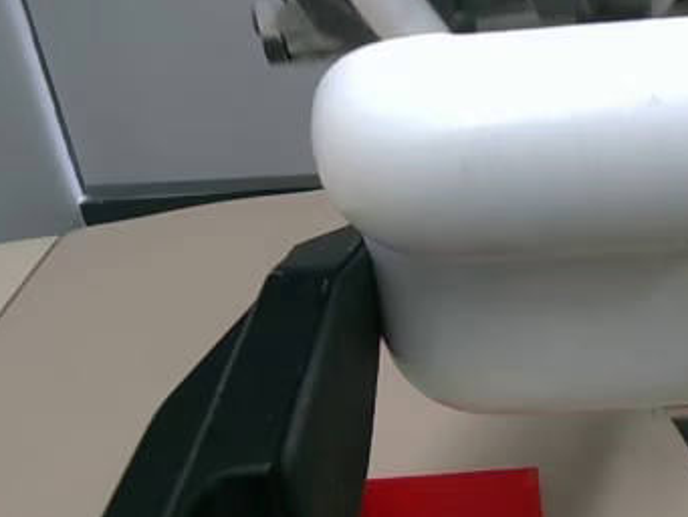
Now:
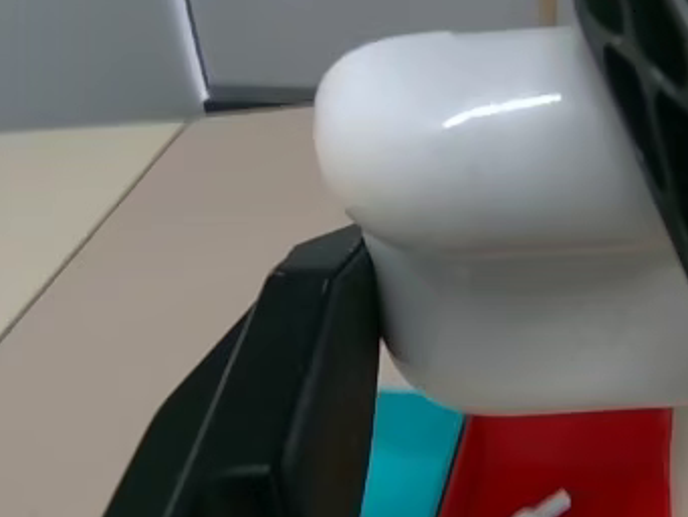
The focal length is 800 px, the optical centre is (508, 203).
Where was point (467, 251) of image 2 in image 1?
on the gripper
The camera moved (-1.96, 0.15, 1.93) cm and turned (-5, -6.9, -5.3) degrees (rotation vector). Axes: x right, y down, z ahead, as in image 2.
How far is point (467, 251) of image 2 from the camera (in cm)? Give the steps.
Match in image 1: it moves with the camera, so can't triangulate
Estimated depth ≈ 7.7 cm
